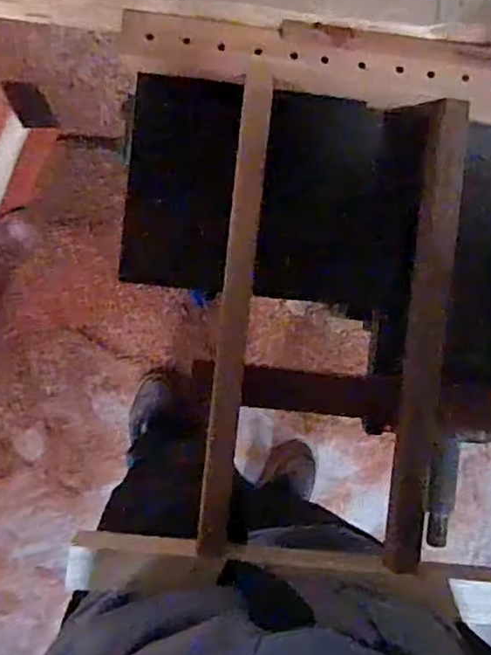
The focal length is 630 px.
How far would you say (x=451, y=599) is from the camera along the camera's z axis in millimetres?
440

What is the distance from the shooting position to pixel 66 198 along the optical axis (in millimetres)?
1272

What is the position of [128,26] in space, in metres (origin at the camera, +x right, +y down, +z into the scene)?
(-0.077, -0.197, 0.413)

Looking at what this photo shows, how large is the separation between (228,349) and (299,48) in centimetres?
21.0

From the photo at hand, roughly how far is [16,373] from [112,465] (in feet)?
0.912

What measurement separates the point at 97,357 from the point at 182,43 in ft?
3.213

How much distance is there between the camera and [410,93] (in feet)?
1.423

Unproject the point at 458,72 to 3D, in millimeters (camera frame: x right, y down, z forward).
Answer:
(145, -174, 425)

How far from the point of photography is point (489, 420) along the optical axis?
0.492m

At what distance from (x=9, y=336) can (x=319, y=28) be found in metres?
1.062

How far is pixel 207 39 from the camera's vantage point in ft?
1.371

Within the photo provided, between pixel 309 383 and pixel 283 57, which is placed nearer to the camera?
pixel 283 57

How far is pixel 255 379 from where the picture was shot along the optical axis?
0.517 meters

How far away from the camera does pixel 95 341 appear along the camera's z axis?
1323 millimetres

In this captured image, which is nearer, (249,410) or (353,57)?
(353,57)

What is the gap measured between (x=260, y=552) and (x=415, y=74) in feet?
1.160

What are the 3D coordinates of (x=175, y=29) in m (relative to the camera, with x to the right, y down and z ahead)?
(-0.046, -0.196, 0.413)

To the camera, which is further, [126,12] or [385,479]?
[385,479]

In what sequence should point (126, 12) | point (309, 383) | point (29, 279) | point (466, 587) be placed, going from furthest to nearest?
point (29, 279), point (309, 383), point (466, 587), point (126, 12)

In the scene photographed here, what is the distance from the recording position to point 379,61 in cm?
42.5

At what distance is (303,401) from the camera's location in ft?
1.684

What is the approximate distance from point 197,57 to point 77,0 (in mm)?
86

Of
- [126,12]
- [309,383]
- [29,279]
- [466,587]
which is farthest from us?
[29,279]
